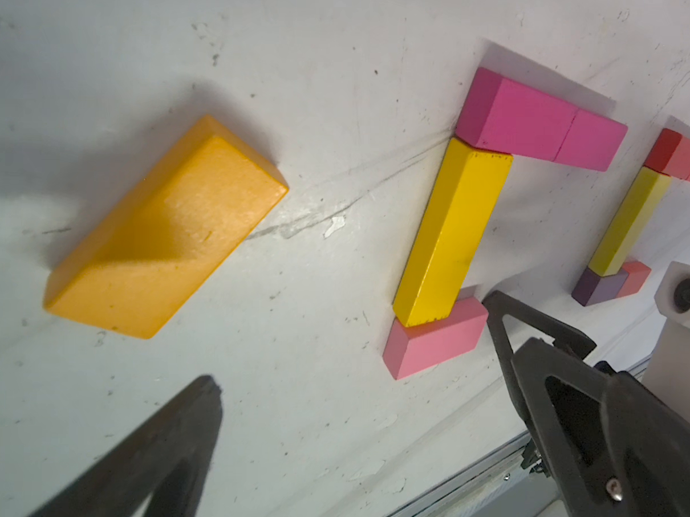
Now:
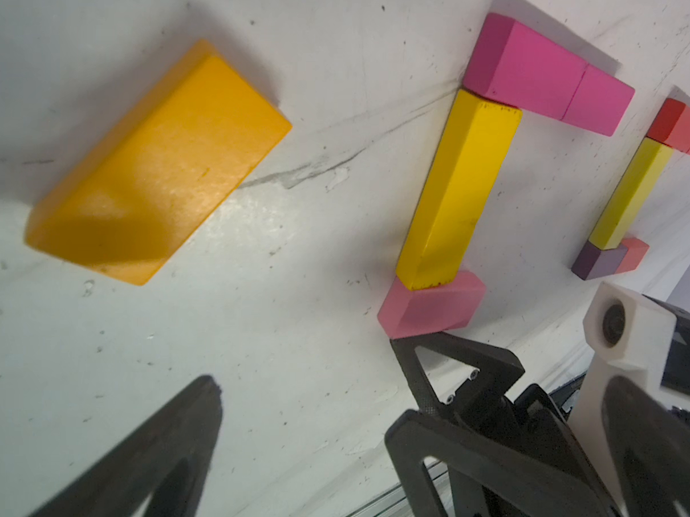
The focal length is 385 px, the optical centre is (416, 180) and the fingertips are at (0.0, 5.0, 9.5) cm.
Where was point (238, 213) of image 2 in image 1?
[239, 263]
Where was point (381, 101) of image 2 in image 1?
[375, 154]
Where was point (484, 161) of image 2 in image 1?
[477, 205]
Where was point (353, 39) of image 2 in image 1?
[348, 102]
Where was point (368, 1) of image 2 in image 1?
[361, 68]
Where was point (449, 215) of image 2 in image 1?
[444, 255]
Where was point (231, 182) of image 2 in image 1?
[233, 242]
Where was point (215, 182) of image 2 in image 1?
[217, 243]
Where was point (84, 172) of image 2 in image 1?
[99, 237]
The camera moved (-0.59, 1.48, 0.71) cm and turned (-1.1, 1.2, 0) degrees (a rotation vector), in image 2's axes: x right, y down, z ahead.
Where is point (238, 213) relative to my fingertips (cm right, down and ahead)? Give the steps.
Same point in image 1: (239, 263)
Lens distortion: small
With the camera's turn undone = (239, 263) rotated by (1.1, -1.2, 0) degrees = (230, 256)
Disparity in y = 256 - 213 = 43 px
Pixels from centre = 256 - 180 = 76 px
Depth = (focal length · move down - pixels from centre · move ahead) / disparity = (385 · 1.48 - 76 · 0.71) / 43 = (569.8 - 53.96) / 43 = 515.84 / 43 = 12.0 cm
Right of the camera = (x - centre x) · depth / focal length = (238 - 416) · 12.0 / 385 = -5.5 cm
Down from the camera = (y - centre y) · depth / focal length = (213 - 180) · 12.0 / 385 = 1.0 cm
Offset = (right, down, depth) - fingertips = (-5.5, 1.0, 12.0) - (0.0, 5.0, 9.5) = (-5.5, -4.0, 2.5) cm
Between the fingers? no
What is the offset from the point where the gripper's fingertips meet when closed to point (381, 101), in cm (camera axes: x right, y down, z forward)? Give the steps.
Same point in image 1: (375, 154)
Lens distortion: small
With the camera's turn undone = (375, 154) rotated by (1.1, -1.2, 0) degrees = (367, 146)
Disparity in y = 146 - 101 = 45 px
Pixels from centre = 146 - 180 = -34 px
Depth = (focal length · move down - pixels from centre · move ahead) / disparity = (385 · 1.48 - (-34) · 0.71) / 45 = (569.8 - (-24.14)) / 45 = 593.94 / 45 = 13.2 cm
Right of the camera ≈ -1.2 cm
Down from the camera ≈ -2.5 cm
Offset = (right, down, depth) - fingertips = (-1.2, -2.5, 13.2) - (0.0, 5.0, 9.5) = (-1.2, -7.5, 3.7) cm
Between the fingers? no
